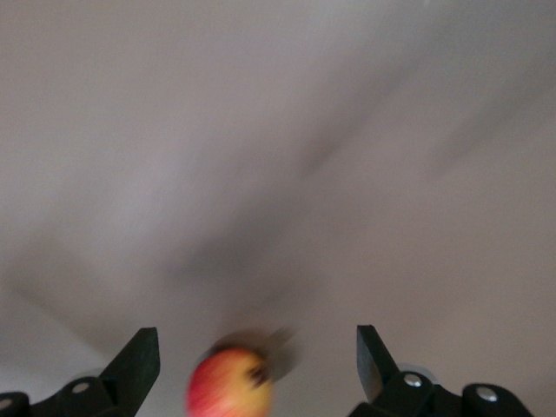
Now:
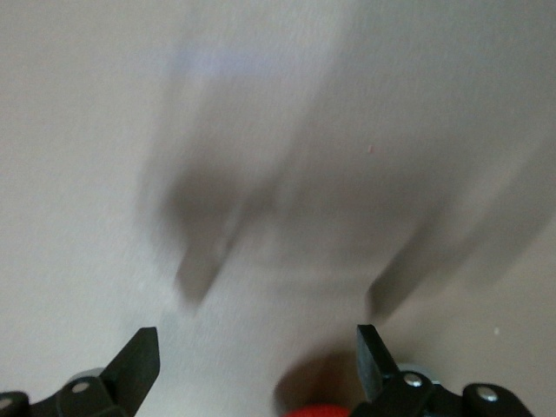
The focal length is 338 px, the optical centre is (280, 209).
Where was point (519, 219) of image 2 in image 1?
[329, 384]
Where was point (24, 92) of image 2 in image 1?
[151, 286]
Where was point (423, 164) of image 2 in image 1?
[298, 357]
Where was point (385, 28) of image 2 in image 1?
[296, 316]
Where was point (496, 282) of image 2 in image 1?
[316, 402]
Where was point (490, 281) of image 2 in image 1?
[313, 400]
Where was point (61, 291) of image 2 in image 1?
hidden
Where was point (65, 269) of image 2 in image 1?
hidden
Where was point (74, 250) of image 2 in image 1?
hidden
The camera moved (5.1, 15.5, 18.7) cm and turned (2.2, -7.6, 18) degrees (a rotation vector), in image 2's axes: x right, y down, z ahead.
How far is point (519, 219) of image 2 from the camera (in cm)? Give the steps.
In image 1: (329, 384)
Lens distortion: small
Without the rotation = (329, 384) rotated by (-2.2, 7.6, -18) degrees = (435, 375)
Disparity in y = 375 - 219 = 156 px
Pixels from centre = 375 - 209 = 166 px
Depth = (focal length · move down - pixels from centre · move ahead) / disparity = (338 · 15.5 - 166 · 18.7) / 156 = (5239 - 3104.2) / 156 = 2134.8 / 156 = 13.7 cm
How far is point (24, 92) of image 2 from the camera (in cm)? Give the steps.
In image 1: (151, 286)
Lens distortion: small
Without the rotation = (151, 286) rotated by (-2.2, 7.6, -18) degrees = (229, 325)
Disparity in y = 325 - 92 = 233 px
Pixels from centre = 325 - 209 = 116 px
Depth = (focal length · move down - pixels from centre · move ahead) / disparity = (338 · 15.5 - 116 · 18.7) / 233 = (5239 - 2169.2) / 233 = 3069.8 / 233 = 13.2 cm
